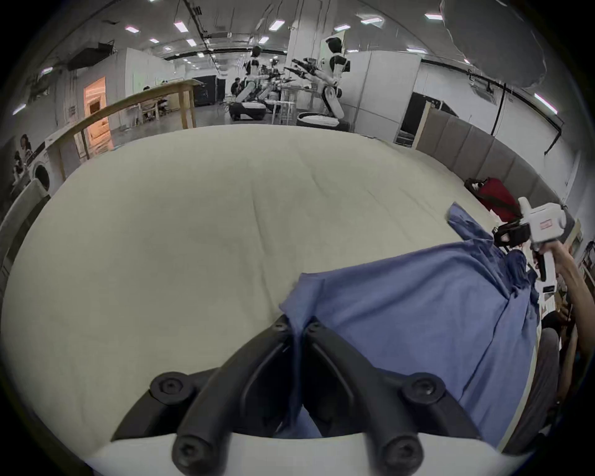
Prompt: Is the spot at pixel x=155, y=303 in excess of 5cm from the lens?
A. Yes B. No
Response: A

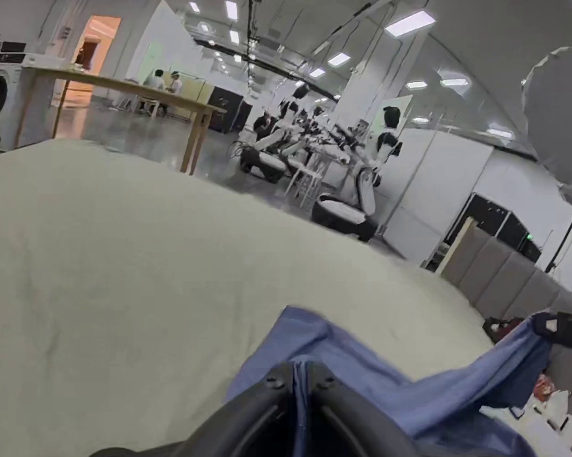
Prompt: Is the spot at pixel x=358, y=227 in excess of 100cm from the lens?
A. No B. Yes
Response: B

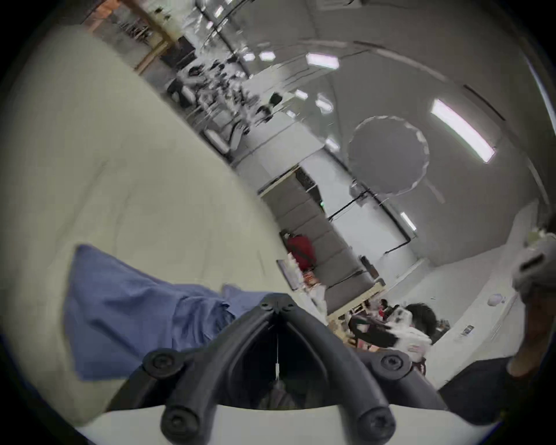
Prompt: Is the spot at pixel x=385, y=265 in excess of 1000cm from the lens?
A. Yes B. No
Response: B

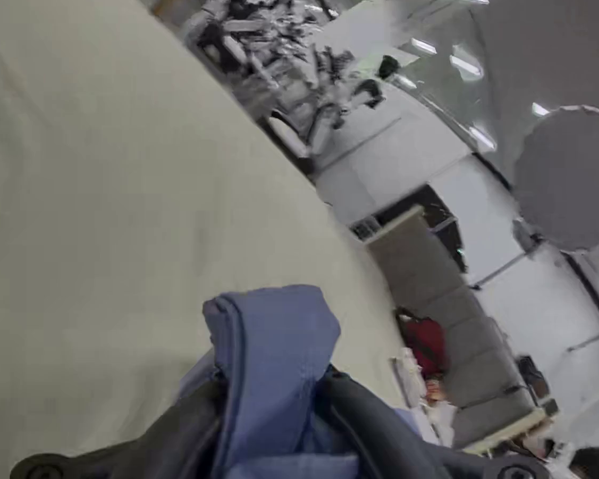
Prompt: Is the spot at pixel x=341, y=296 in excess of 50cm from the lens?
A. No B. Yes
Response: B

